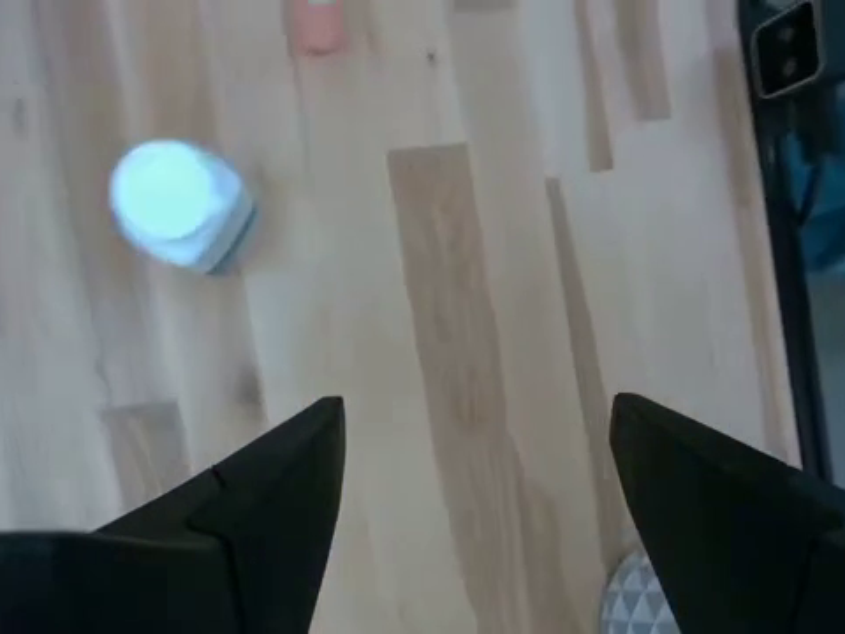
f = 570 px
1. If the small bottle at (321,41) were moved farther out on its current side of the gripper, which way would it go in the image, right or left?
left
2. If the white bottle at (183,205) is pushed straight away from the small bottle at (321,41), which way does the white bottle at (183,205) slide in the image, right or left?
left
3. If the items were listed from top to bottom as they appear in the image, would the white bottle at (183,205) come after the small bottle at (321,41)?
yes
